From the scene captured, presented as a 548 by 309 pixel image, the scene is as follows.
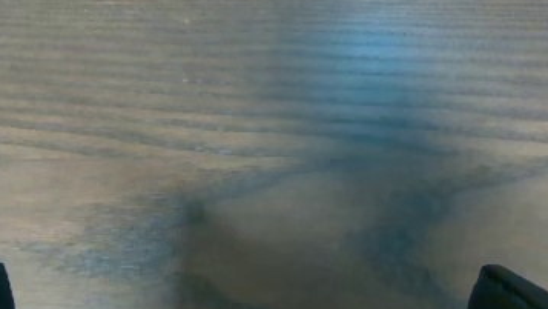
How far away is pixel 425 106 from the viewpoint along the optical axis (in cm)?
20.7

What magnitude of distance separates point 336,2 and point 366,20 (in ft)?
0.053

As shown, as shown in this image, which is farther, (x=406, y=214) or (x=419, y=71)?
(x=419, y=71)

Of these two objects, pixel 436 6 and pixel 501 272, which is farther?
pixel 436 6

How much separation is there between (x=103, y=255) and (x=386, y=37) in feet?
0.483

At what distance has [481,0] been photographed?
8.83 inches

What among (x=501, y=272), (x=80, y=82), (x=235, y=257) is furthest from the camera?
(x=80, y=82)

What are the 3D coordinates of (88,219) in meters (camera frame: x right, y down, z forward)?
(-0.072, 0.025, 0.191)

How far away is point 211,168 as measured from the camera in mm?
198

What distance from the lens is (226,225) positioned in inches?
7.50

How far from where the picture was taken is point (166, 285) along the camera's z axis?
0.183m

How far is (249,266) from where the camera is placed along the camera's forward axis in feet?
0.608

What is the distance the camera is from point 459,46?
0.216 m

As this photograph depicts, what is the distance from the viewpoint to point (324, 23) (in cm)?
22.1

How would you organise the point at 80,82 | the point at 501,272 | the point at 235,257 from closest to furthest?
the point at 501,272
the point at 235,257
the point at 80,82

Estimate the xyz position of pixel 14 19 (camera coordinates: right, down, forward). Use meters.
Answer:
(-0.124, -0.064, 0.224)

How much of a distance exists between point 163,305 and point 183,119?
0.073m

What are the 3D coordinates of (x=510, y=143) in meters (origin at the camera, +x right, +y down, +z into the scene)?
(0.091, -0.005, 0.201)

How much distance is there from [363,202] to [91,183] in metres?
0.107

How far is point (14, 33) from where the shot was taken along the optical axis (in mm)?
221

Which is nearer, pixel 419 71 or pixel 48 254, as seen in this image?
pixel 48 254

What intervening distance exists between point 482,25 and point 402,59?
40 millimetres

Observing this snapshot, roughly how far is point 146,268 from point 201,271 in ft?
0.068
